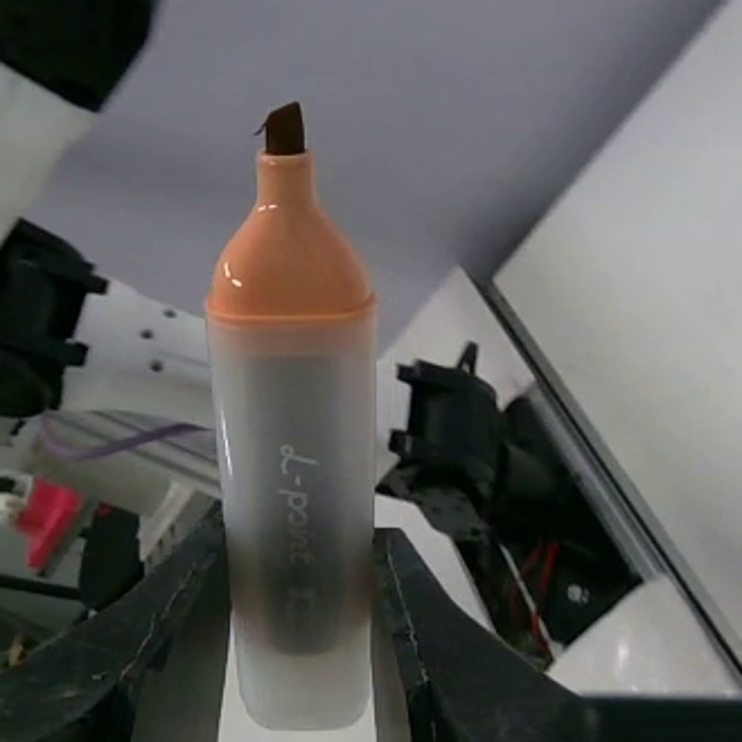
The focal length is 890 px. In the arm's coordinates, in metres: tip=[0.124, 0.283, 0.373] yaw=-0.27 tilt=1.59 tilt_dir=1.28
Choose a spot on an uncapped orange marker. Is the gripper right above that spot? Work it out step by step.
Uncapped orange marker: pixel (294, 461)
Where the gripper would land: right of the picture
Offset right in the picture ≈ 0.019 m, ignoring height (the point only appears left of the landing spot because of the viewpoint)
Offset up in the picture ≈ -0.003 m
Picture right, in the arm's axes = (cos(yaw), sin(yaw)) = (cos(-0.27), sin(-0.27)) = (0.964, -0.267)
Picture up, in the arm's axes = (-sin(yaw), cos(yaw)) = (0.267, 0.964)
Move = offset right × picture right + offset up × picture up = 0.019 × (0.964, -0.267) + (-0.003) × (0.267, 0.964) = (0.018, -0.008) m
Target = tip + move = (0.124, 0.283) + (0.018, -0.008) = (0.142, 0.275) m
Distance to move = √(0.018² + (-0.008)²) = 0.01970 m
Lined up (within 0.02 m)? 0.01970 < 0.02, so yes
